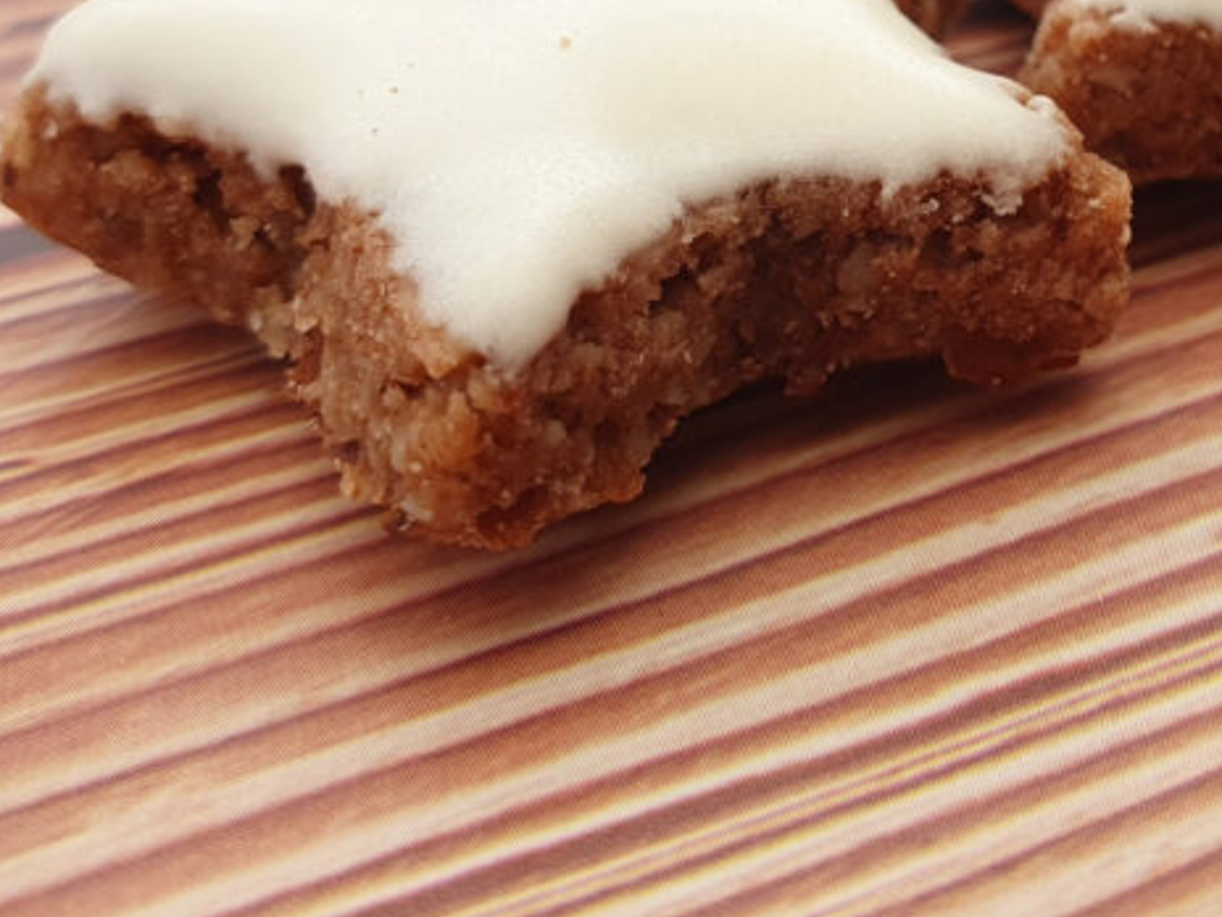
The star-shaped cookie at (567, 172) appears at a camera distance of 0.149 m.
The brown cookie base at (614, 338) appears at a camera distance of 0.147 m.
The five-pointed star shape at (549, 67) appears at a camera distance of 0.155 m.
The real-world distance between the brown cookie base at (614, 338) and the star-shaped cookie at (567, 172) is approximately 0.007 m.
